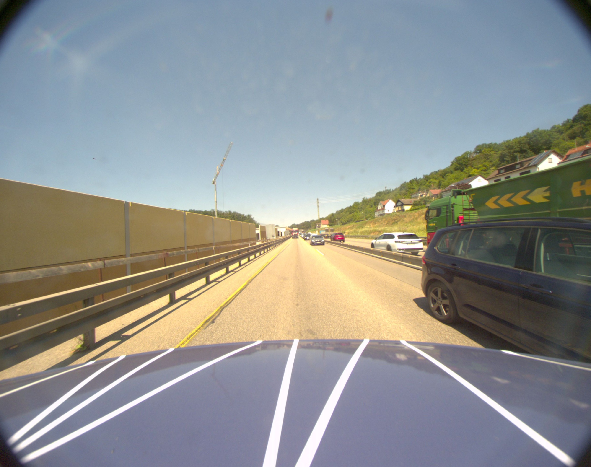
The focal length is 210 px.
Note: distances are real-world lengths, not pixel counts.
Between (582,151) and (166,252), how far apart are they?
83334mm

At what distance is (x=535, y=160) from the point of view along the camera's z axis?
5724cm

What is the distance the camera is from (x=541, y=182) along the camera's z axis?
7686mm

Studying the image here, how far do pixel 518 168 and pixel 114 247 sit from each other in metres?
89.8

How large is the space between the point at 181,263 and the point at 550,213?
18.2 m

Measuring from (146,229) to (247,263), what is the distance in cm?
556

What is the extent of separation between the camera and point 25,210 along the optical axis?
6.05 m

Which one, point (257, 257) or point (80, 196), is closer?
point (80, 196)

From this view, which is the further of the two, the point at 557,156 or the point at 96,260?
the point at 557,156

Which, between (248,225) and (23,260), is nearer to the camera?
(23,260)

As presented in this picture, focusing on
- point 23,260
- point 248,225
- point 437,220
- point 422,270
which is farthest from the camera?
point 248,225

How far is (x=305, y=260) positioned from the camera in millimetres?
13205

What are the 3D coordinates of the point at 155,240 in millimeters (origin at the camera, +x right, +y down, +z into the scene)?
(-7836, 252, 11516)

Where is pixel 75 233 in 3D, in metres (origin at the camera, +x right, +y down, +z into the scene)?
(-7.88, -0.09, 7.40)

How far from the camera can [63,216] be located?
702cm

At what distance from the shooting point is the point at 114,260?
8.91m

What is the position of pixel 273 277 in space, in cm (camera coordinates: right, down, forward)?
(-92, 165, 822)

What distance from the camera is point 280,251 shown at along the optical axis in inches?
810

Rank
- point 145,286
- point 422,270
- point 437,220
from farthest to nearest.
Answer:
point 437,220, point 145,286, point 422,270

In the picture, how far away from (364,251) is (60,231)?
1489 centimetres

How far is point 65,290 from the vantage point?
22.9 ft

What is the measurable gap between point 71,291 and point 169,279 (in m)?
5.41

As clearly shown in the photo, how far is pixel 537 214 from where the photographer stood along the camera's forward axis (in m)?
7.80
